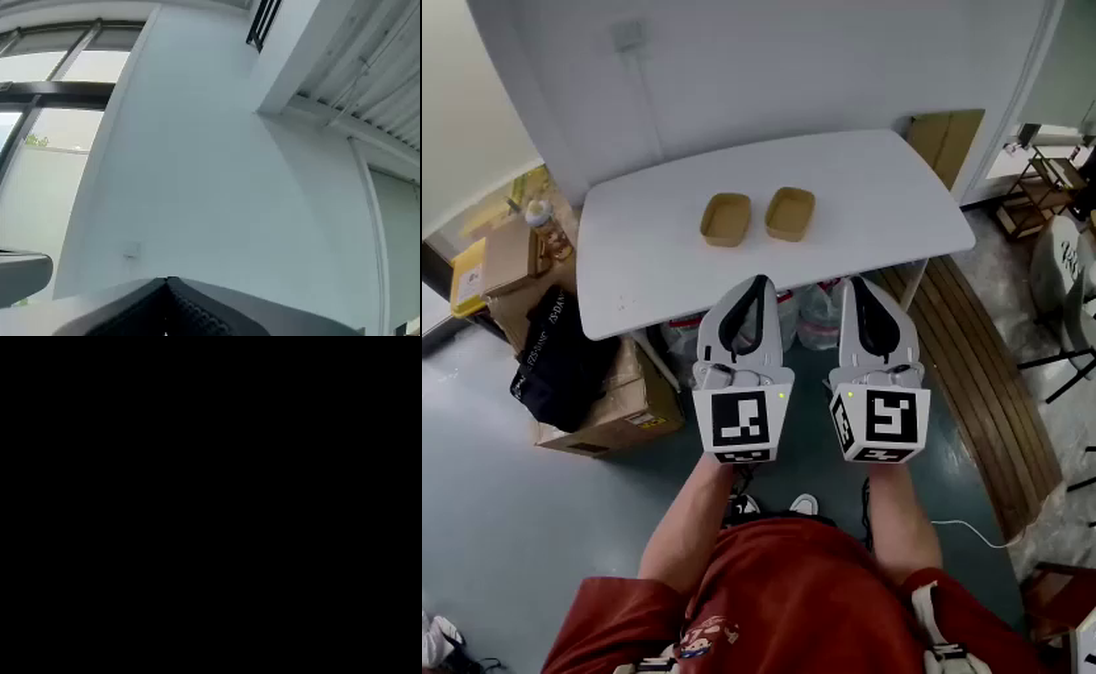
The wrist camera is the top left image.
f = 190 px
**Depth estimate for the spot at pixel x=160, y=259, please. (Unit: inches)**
34.7 in

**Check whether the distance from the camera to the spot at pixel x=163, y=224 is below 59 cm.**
no

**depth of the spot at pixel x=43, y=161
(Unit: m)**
1.228 m

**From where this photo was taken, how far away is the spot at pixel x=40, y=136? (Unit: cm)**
132.2 cm

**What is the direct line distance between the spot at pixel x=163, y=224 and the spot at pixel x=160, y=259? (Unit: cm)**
18.9 cm

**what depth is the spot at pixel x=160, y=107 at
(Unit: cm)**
133.3 cm

